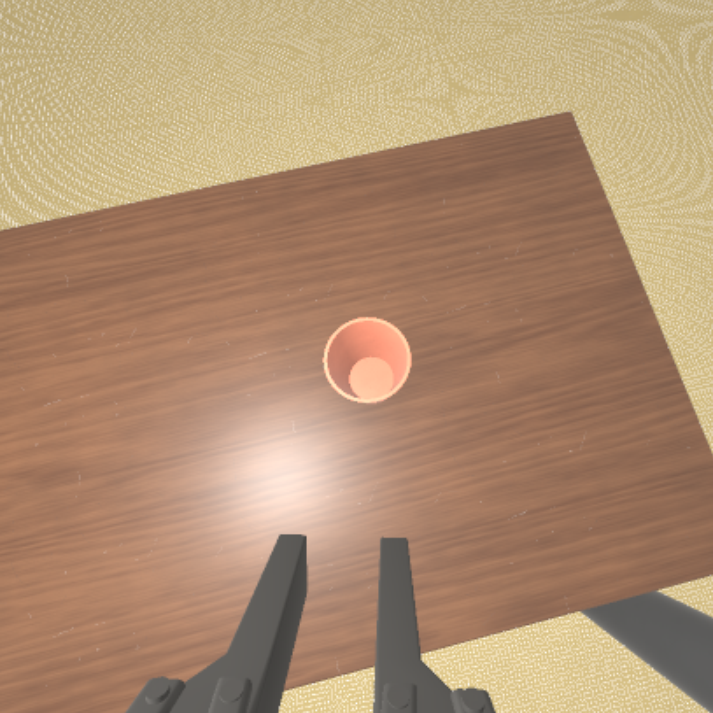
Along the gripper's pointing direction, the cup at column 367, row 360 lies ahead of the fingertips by 13.2 inches.
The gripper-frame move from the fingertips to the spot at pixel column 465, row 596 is 3.3 inches right, 9.1 inches down and 8.9 inches forward.
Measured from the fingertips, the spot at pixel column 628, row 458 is 16.0 inches away.
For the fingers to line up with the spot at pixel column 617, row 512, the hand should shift 9.4 inches right.
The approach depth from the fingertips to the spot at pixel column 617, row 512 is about 10.4 inches.
